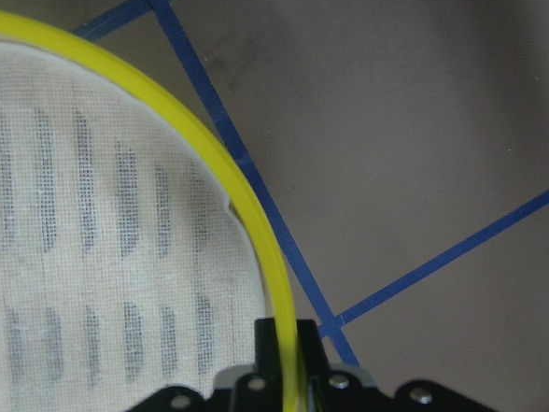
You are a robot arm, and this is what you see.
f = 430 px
Prompt: fingertips to the whitish cloth liner located at column 74, row 244, forward component along the tool axis only in cm? Leave out the unit.
Response: 1.3

Prompt: camera view, up or down, to get the fingers pointed at the whitish cloth liner located at column 74, row 244
Response: up

Prompt: Is the target, the whitish cloth liner located at column 74, row 244, left or right of where the fingers are?
Response: left

